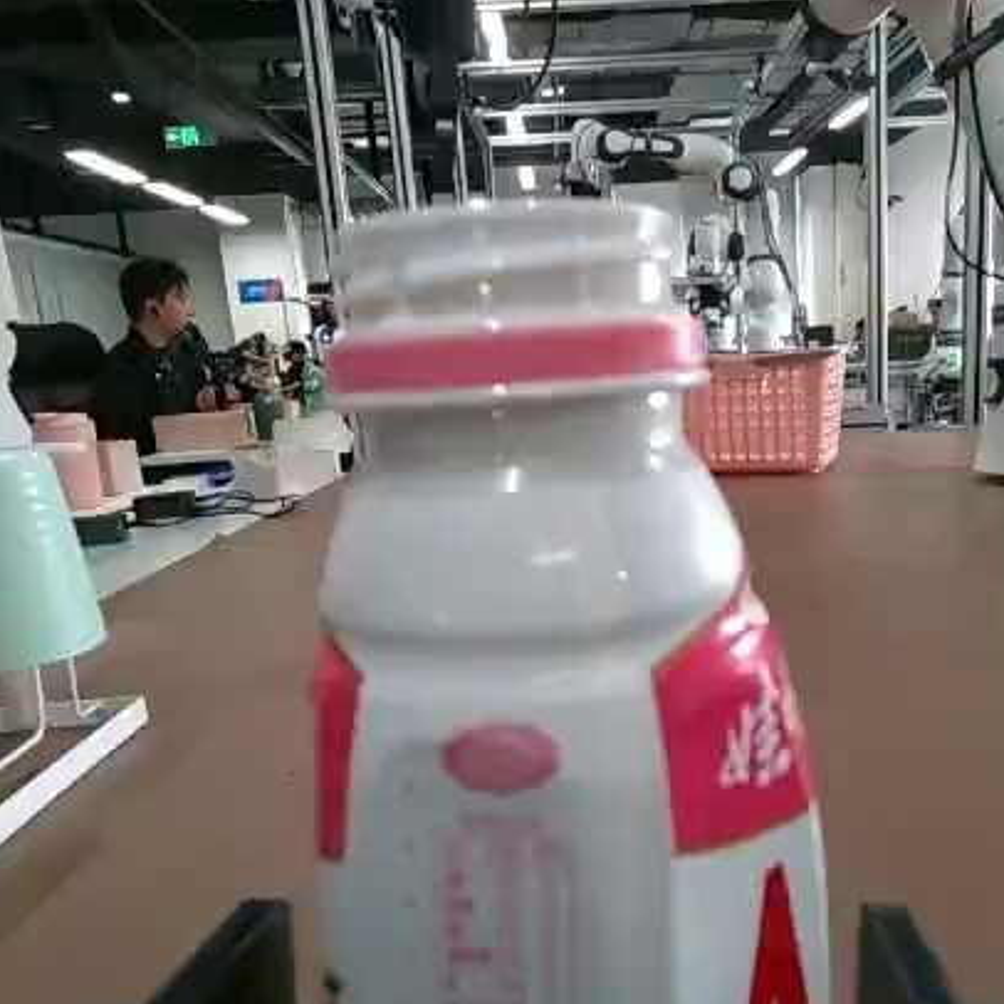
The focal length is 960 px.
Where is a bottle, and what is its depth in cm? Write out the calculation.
Position in the image: (570, 743)
Edge pixels: (314, 713), (790, 682)
Apparent size = √((790 − 314)² + (713 − 682)²) = 477 px
Real size ≈ 5.0 cm
Depth = focal length × real size / apparent size = 960 × 5.0 / 477 = 10.1 cm
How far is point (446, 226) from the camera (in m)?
0.097
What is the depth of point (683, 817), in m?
0.098
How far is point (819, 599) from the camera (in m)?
0.699
